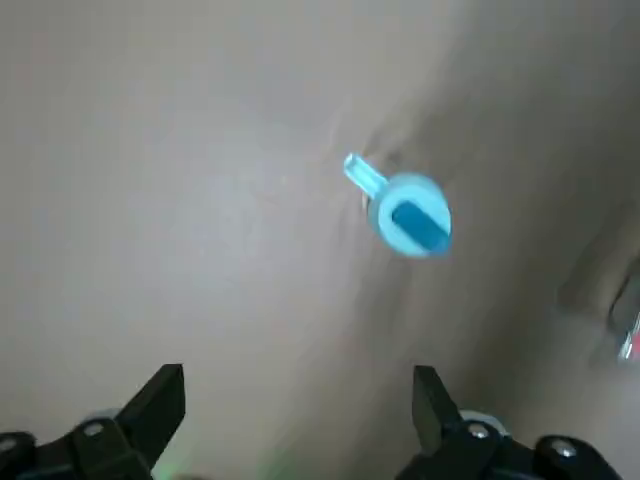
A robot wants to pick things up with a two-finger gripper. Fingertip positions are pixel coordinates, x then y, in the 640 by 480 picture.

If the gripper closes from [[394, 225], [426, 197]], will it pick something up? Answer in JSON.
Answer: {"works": false, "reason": "too_narrow"}

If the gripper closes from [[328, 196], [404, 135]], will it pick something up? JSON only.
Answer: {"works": false, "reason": "misses"}

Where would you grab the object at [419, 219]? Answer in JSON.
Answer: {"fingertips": [[375, 244], [446, 177]]}

